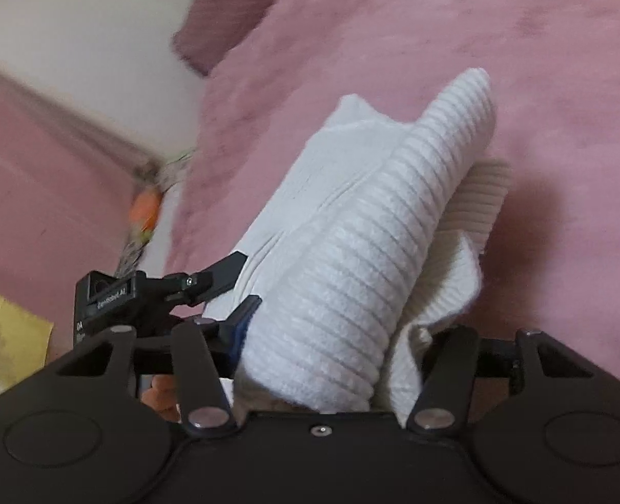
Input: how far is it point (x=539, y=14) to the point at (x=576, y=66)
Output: about 88 mm
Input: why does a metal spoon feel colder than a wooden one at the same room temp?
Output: Metal conducts heat away from your hand faster than wood does.
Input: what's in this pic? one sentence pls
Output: A black gripper is at a folded white ribbed garment or cloth lying on a fuzzy pink surface that looks like a bed cover.
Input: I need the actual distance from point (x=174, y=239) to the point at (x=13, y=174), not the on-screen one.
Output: about 791 mm
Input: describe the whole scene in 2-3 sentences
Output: The view looks past a black gripper at a bundle of white ribbed fabric on a soft pink blanket-like surface. Another small black gripper-like device is at the left side of the fabric, with some fingers visible below it. In the background on the left there's a pale wall or floor area, more pink material, something orange and a bit of yellow.
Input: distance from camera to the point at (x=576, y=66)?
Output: about 181 mm
